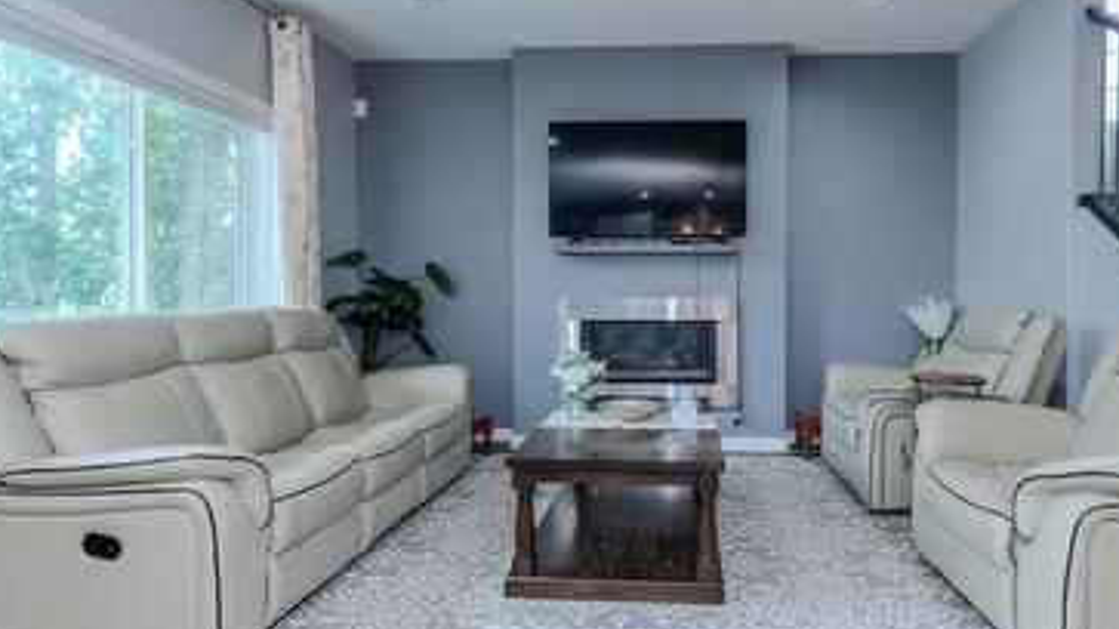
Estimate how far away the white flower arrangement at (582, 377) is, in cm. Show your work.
Endpoints: (579, 349), (579, 404)
Actual size ≈ 24.7 cm
Size in pixels = 404 - 349 = 55 px
Focal length ≈ 740 px
Distance from the camera = focal length × actual size / size in pixels = 740 × 24.7 / 55 = 332.3 cm
